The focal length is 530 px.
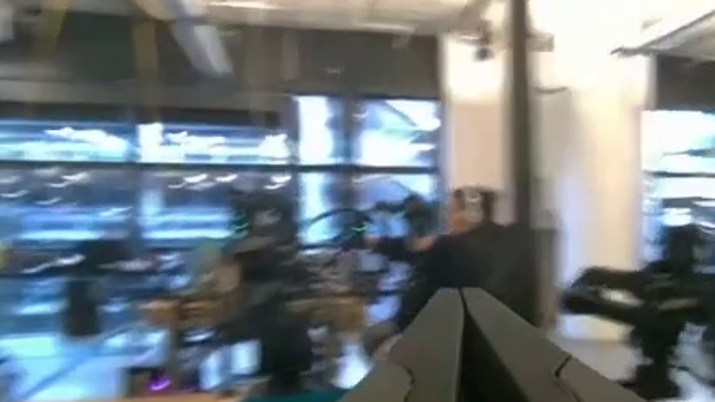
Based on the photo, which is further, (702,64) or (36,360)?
(702,64)

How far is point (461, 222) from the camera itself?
2542mm

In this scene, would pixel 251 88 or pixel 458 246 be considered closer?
pixel 458 246

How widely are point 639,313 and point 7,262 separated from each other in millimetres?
4713

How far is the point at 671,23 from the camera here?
144.76 inches

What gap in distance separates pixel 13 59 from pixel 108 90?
741mm

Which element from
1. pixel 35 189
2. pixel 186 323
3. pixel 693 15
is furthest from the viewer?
pixel 35 189

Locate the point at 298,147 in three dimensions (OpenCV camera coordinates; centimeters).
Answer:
(-47.8, -45.1, 459.5)

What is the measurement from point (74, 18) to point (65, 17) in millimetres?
65

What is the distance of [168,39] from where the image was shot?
15.135ft

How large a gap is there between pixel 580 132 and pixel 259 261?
15.201 ft

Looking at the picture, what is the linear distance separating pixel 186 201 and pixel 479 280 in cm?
292.7

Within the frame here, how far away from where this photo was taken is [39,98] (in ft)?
14.873

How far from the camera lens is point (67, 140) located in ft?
14.733

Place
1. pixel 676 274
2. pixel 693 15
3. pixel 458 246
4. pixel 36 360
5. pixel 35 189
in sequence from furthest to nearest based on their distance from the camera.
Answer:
pixel 35 189
pixel 36 360
pixel 693 15
pixel 458 246
pixel 676 274

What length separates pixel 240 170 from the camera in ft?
14.844

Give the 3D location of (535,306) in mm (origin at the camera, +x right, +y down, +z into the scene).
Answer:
(273, 163, 779)

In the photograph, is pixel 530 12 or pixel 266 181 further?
pixel 266 181

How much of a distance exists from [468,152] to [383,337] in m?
2.468

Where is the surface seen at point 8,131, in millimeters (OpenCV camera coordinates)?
(-2722, -544, 4496)

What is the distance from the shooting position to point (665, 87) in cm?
470.1

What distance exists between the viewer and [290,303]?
61.7 cm

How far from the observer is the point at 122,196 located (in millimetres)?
4454
